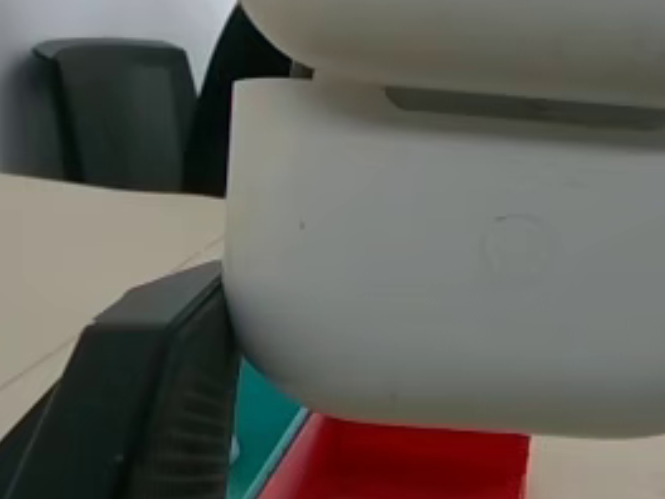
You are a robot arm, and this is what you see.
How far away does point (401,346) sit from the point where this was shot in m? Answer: Approximately 0.089 metres.
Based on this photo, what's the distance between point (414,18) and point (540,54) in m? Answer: Approximately 0.010 metres.
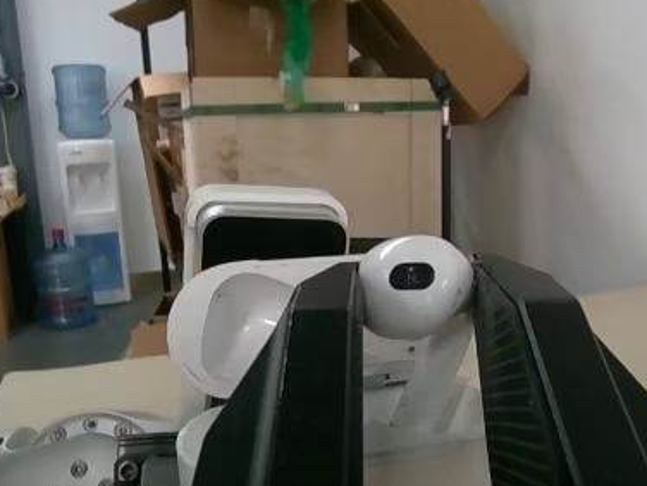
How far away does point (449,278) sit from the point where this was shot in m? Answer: Approximately 0.094 metres.
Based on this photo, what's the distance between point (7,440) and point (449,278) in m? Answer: Approximately 0.233 metres.
